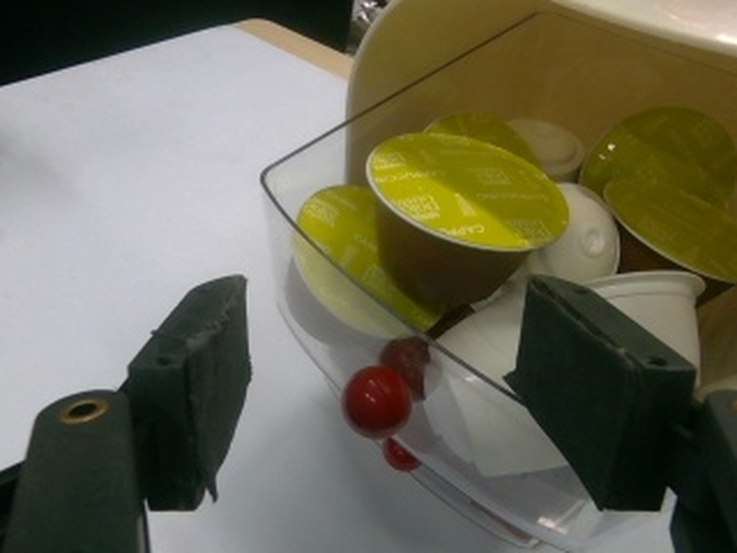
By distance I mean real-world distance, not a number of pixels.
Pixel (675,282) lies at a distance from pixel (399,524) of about 156 mm.
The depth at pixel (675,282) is 152 mm.
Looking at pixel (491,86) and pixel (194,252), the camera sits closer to pixel (491,86).
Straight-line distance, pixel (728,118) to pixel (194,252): 291 mm.
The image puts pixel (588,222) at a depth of 171 mm.
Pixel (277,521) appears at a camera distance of 223 mm.
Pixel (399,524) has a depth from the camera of 230 mm.
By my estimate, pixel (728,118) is 207 mm from the camera.
